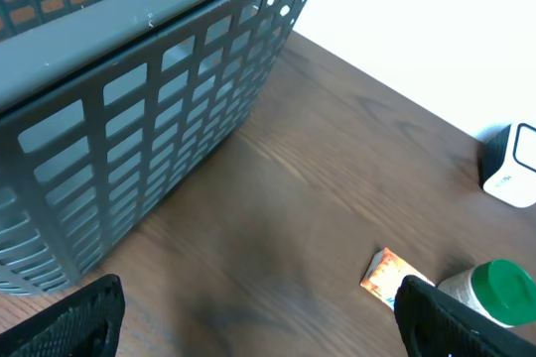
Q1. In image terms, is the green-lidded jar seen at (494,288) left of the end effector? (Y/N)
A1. N

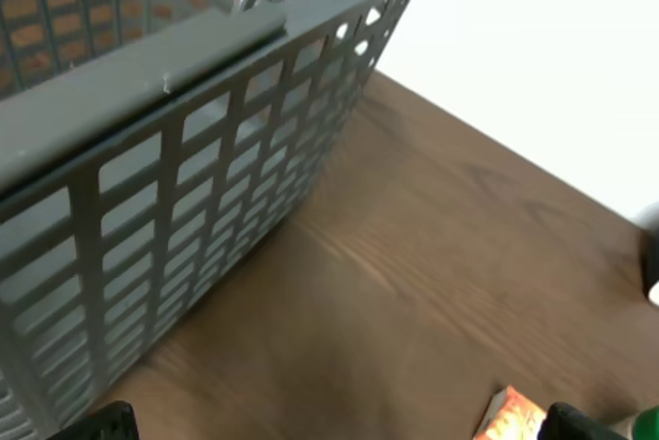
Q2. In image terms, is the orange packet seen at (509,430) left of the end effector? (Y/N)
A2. N

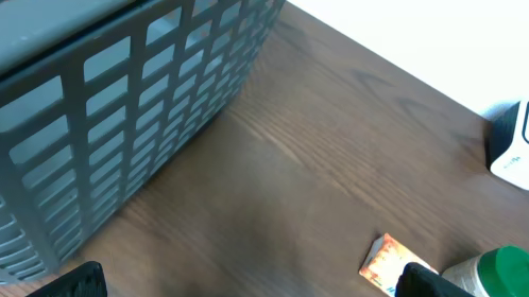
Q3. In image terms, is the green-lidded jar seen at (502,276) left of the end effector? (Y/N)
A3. N

